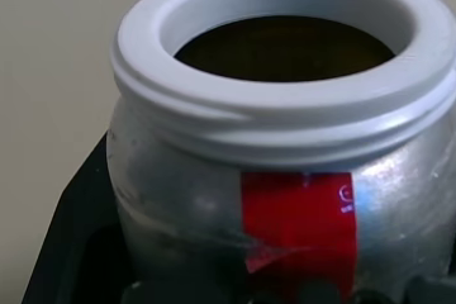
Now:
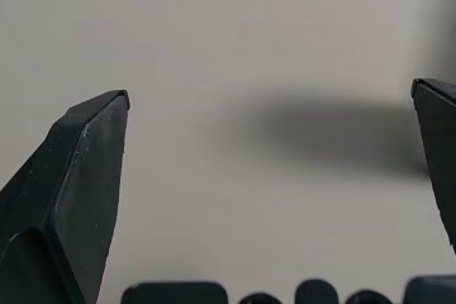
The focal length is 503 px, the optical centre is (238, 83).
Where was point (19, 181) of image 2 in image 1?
on the gripper
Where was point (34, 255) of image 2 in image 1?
on the gripper
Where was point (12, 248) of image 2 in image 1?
on the gripper
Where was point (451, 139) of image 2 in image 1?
on the gripper
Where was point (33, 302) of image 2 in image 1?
on the gripper
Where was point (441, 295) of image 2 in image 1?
on the gripper
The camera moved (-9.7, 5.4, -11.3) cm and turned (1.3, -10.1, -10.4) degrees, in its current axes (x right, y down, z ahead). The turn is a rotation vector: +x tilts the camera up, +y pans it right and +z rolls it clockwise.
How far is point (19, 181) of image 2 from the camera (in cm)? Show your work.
In image 1: it moves with the camera, so can't triangulate
Estimated depth ≈ 8.4 cm
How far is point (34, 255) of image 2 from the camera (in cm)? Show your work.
In image 1: it moves with the camera, so can't triangulate
Estimated depth ≈ 7.8 cm
